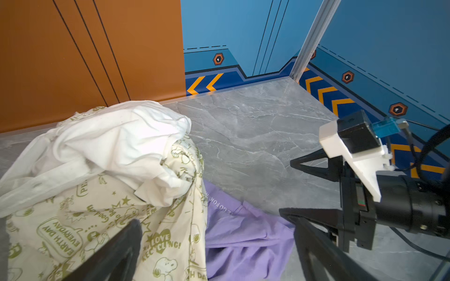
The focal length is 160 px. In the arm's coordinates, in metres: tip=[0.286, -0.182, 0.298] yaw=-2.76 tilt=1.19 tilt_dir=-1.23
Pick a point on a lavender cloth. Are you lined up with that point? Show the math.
Lavender cloth: pixel (249, 237)
Spot straight below the gripper: (203, 263)
Gap right in the picture ≈ 0.082 m
Gap up in the picture ≈ 0.039 m
Picture right, in the arm's axes = (cos(yaw), sin(yaw)) = (cos(-2.76), sin(-2.76)) = (-0.928, -0.372)
Picture up, in the arm's axes = (-sin(yaw), cos(yaw)) = (0.372, -0.928)
Move = gap right × picture right + gap up × picture up = 0.082 × (-0.928, -0.372) + 0.039 × (0.372, -0.928) = (-0.062, -0.067) m
Goal = tip + move = (0.286, -0.182) + (-0.062, -0.067) = (0.224, -0.249) m
Length of the move = √((-0.062)² + (-0.067)²) = 0.091 m
Lined up (within 0.02 m)? 0.091 ≥ 0.02, so no
